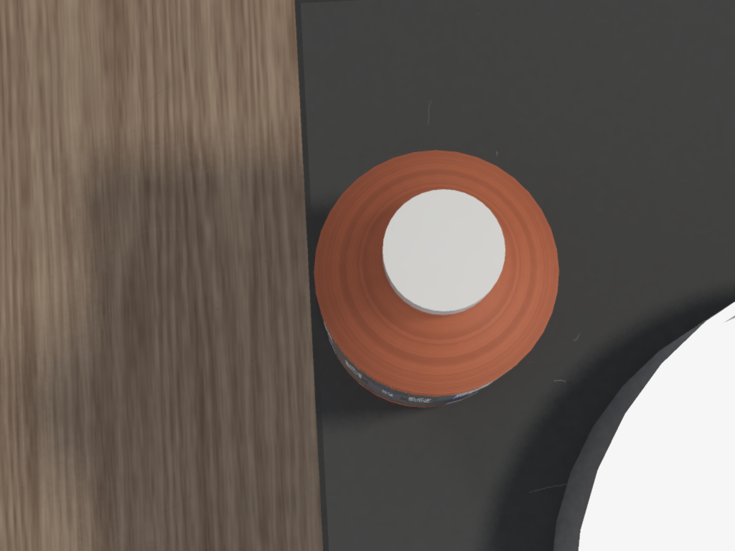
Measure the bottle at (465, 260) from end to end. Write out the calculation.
Physical size: about 6.6 cm
Edges: (325, 327), (547, 222)
Size in pixels = sqrt((547 - 325)^2 + (327 - 222)^2) = 246 px
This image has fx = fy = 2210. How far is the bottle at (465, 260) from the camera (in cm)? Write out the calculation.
Distance = focal length * physical size / size in pixels = 2210 * 6.6 / 246 = 59.3 cm
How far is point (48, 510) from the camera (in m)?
1.49
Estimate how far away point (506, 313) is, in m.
0.58
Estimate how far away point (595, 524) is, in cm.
72.6
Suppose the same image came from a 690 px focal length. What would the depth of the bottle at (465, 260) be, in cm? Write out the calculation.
Distance = focal length * physical size / size in pixels = 690 * 6.6 / 246 = 18.5 cm
